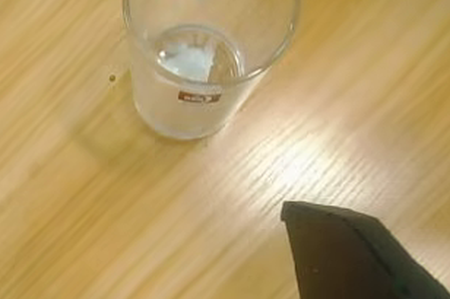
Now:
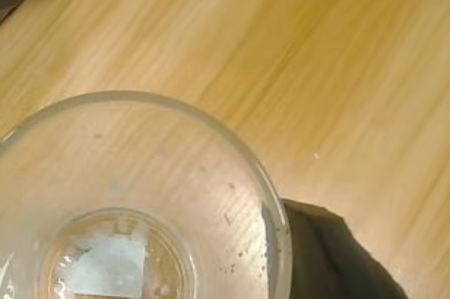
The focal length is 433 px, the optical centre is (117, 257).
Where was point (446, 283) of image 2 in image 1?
[431, 110]
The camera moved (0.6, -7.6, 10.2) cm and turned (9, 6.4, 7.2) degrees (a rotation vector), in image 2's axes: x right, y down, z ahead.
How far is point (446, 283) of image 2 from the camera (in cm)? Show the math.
Same point in image 1: (431, 110)
Lens distortion: small
With the camera's turn undone = (431, 110) rotated by (-9, -6.4, -7.2) degrees = (337, 159)
Parallax in y = 159 − 283 = -124 px
Pixels from centre = 159 − 257 = -98 px
Depth = (focal length × move down − pixels from centre × move ahead) / parallax = (433 × (-7.6) − (-98) × 10.2) / (-124) = (-3290.8 − (-999.6)) / (-124) = -2291.2 / (-124) = 18.5 cm
